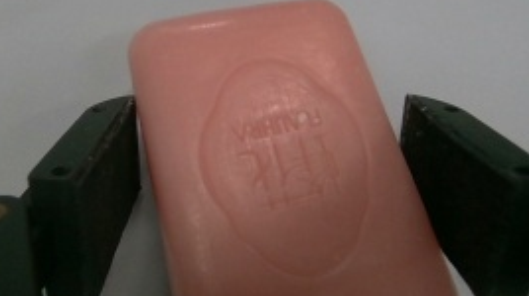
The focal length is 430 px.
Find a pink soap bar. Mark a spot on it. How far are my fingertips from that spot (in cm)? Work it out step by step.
Where the fingertips would meet: pixel (259, 129), depth ≈ 11.4 cm
Pink soap bar: pixel (302, 251), depth ≈ 7.7 cm
Forward = object depth - fingertip depth = 7.7 - 11.4 = -3.7 cm
Right of the fingertips ≈ 0.5 cm
Down from the fingertips ≈ 2.0 cm
Straight-line distance = √(forward² + right² + down²) = √((-3.7)² + 0.5² + 2.0²) = 4.2 cm
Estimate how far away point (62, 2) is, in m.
0.126
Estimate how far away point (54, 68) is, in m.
0.118
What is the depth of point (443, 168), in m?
0.078
